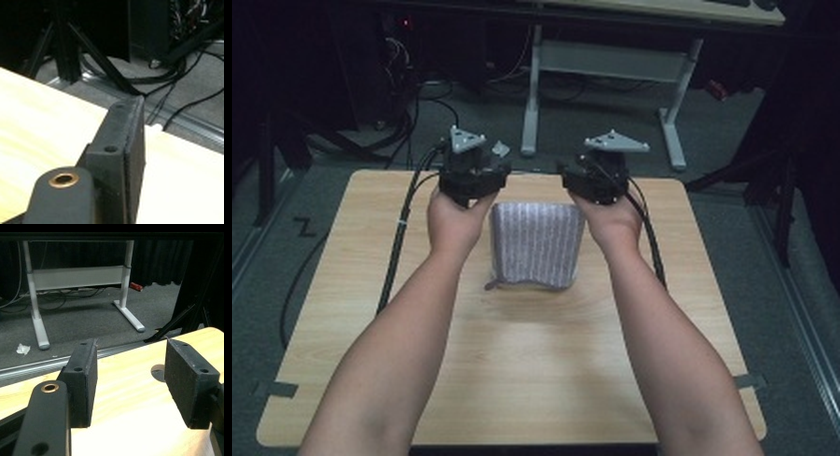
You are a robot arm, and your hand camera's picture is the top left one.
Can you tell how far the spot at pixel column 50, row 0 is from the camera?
about 139.6cm
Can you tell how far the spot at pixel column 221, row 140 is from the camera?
about 127.4cm
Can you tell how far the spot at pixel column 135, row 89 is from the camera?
about 152.9cm
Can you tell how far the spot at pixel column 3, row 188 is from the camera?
about 39.7cm
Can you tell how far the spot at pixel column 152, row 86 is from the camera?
about 158.9cm
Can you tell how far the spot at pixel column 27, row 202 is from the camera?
about 37.9cm
